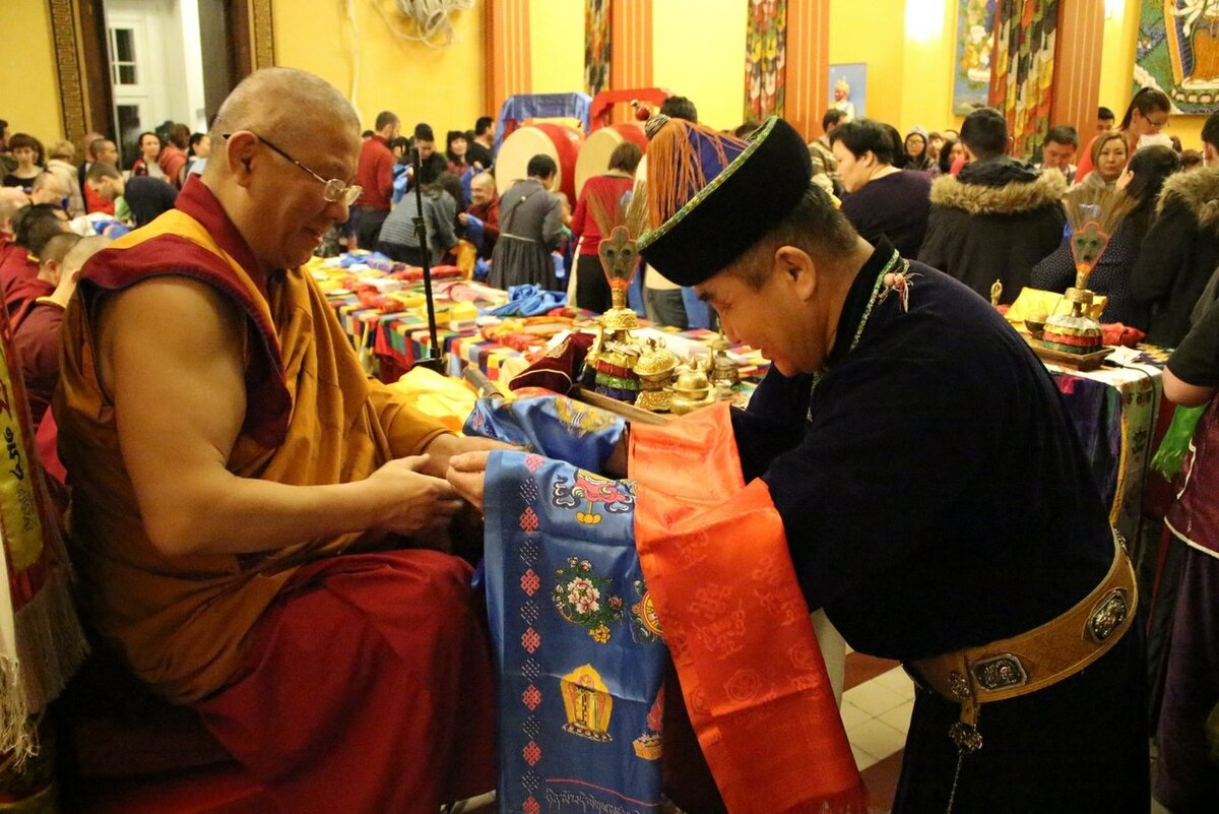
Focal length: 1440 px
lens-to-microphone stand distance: 3.2 m
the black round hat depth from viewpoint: 1.8 m
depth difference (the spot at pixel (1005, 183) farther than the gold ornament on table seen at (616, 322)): 1.2 m
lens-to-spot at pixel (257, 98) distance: 2.1 m
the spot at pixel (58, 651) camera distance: 2.0 m
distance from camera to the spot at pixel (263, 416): 2.0 m
